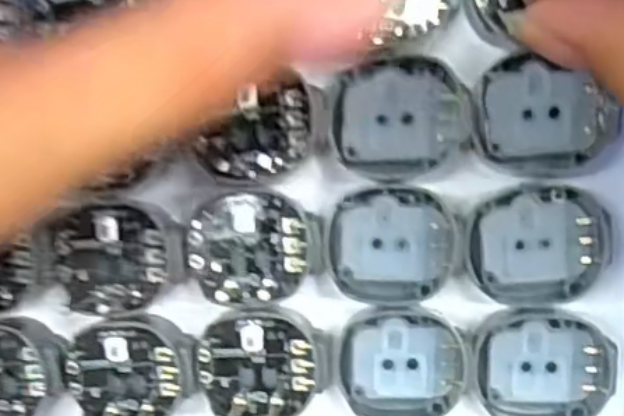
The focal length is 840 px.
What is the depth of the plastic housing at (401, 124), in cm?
17.4
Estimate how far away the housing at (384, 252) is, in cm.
17.8
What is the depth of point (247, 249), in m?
0.175
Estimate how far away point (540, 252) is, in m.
0.171
